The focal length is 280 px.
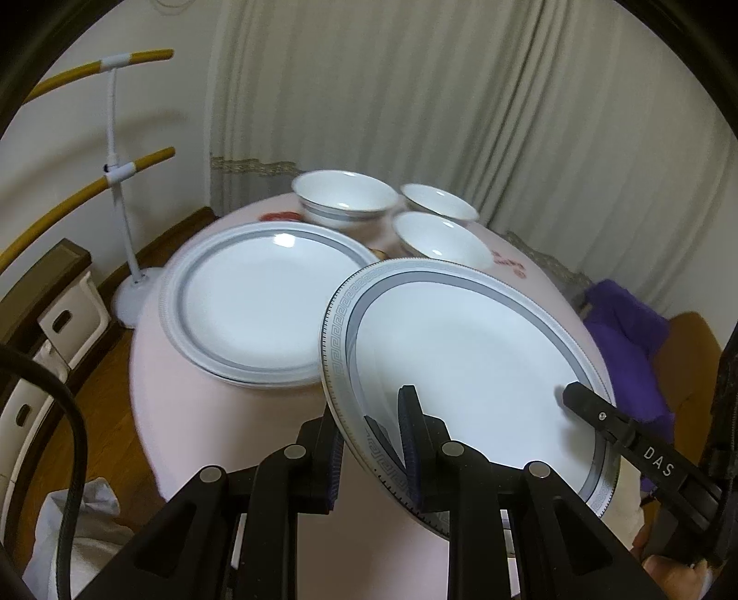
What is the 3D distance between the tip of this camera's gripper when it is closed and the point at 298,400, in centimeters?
11.6

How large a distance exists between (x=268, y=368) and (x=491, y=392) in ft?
0.57

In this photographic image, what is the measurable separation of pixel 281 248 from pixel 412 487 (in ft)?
1.00

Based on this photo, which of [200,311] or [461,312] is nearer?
[461,312]

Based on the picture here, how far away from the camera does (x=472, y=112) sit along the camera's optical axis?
843 millimetres

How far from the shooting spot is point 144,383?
196 millimetres

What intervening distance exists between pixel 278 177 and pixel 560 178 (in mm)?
1307

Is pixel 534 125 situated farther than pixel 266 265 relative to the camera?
Yes

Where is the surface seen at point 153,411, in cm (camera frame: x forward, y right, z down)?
(18.5, -16.8, 7.5)

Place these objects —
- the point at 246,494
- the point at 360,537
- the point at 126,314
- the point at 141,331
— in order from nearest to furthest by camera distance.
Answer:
the point at 246,494
the point at 360,537
the point at 141,331
the point at 126,314

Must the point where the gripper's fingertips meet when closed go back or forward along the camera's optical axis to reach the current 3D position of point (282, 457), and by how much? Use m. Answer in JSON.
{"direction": "back", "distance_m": 0.060}

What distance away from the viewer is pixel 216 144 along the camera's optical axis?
118.5 centimetres

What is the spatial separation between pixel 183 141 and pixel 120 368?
1.16 metres

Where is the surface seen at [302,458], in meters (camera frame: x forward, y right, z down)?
(0.071, -0.015, 0.037)

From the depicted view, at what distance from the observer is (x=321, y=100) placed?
3.214 ft

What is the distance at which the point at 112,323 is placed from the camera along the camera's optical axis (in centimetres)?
89.9

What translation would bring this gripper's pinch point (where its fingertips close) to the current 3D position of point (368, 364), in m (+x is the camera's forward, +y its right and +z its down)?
(0.004, 0.005, -0.014)

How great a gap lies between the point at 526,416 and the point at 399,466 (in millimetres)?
119

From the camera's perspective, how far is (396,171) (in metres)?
1.14

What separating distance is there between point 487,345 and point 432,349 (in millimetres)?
47

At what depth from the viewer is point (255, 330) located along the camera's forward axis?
0.856ft

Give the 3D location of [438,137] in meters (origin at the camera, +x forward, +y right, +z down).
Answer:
(0.977, 0.323, -0.743)

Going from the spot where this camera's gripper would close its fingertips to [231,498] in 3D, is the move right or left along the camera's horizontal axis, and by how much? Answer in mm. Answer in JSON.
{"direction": "left", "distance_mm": 33}

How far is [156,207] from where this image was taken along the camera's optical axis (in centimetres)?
117.1

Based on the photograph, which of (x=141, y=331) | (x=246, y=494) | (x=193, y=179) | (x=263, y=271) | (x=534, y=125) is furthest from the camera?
(x=193, y=179)

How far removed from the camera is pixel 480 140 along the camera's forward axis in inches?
35.59

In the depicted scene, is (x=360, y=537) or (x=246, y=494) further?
(x=360, y=537)
